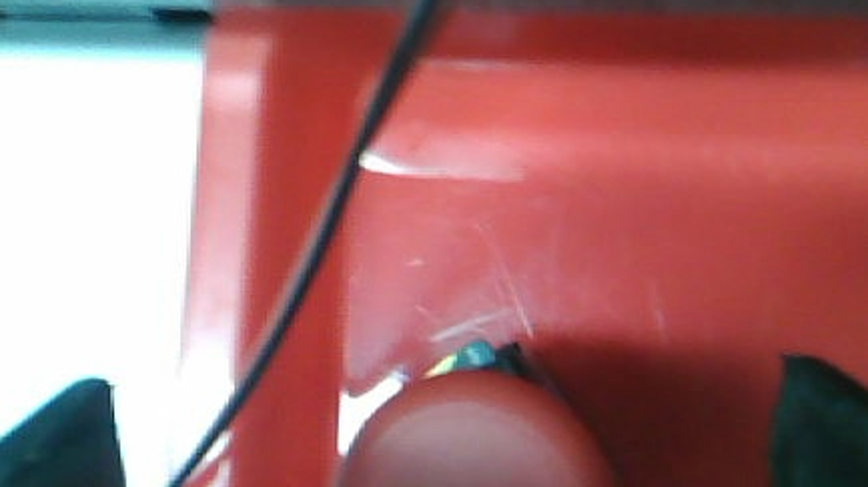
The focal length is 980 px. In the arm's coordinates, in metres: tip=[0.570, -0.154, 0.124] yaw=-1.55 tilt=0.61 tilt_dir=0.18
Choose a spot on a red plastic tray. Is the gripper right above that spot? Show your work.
Red plastic tray: at (672, 203)
Where the gripper would land: (474, 444)
Error right in the image ~ 0.034 m
Error up in the image ~ 0.045 m
Image right, in the arm's axes = (cos(yaw), sin(yaw)) = (cos(-1.55), sin(-1.55)) = (0.021, -1.000)
Image up, in the arm's axes = (-sin(yaw), cos(yaw)) = (1.000, 0.021)
Move = error right * image right + error up * image up = 0.034 * (0.021, -1.000) + 0.045 * (1.000, 0.021) = (0.046, -0.033) m
Target = tip + move = (0.570, -0.154) + (0.046, -0.033) = (0.616, -0.187) m
Length of the move = sqrt(0.046**2 + (-0.033)**2) = 0.057 m
Lined up (within 0.02 m)? 0.057 >= 0.02, so no
